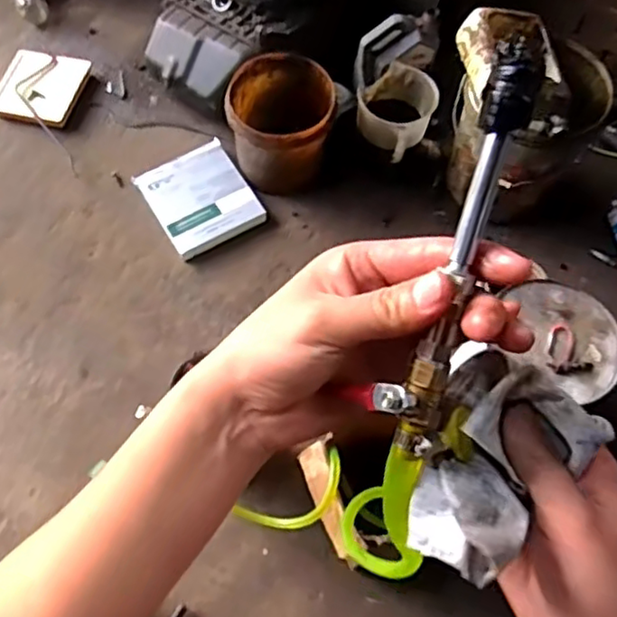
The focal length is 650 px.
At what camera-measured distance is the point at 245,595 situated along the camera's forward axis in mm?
1321

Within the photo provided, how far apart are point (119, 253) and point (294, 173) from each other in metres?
0.49

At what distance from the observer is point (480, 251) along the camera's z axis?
0.27 metres

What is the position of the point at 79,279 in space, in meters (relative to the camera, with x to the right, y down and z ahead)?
(-0.580, -0.073, 1.612)

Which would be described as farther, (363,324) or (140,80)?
(140,80)

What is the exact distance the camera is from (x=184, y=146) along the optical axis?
177.9 centimetres

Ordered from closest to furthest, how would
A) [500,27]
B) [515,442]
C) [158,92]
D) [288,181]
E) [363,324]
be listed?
[363,324], [515,442], [500,27], [288,181], [158,92]

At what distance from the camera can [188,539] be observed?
308 mm

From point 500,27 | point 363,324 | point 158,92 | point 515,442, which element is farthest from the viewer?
point 158,92

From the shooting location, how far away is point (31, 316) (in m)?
1.57

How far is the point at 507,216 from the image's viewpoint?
67.10 inches

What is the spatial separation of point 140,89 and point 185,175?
0.35 metres

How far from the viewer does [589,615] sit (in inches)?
11.50

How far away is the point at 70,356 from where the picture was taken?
1563 mm

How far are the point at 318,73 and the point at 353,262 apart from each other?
1439mm

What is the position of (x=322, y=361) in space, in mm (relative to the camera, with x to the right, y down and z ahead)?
(6, 23, 274)

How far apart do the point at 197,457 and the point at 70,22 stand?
6.751 feet

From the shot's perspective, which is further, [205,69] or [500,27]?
[205,69]

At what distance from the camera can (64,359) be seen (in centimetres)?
155.7

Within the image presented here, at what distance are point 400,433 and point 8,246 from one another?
160.9 centimetres

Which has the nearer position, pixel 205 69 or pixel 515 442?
pixel 515 442

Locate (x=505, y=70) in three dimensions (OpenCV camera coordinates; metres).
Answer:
(0.071, -0.086, 0.243)

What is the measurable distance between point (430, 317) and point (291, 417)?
3.25 inches
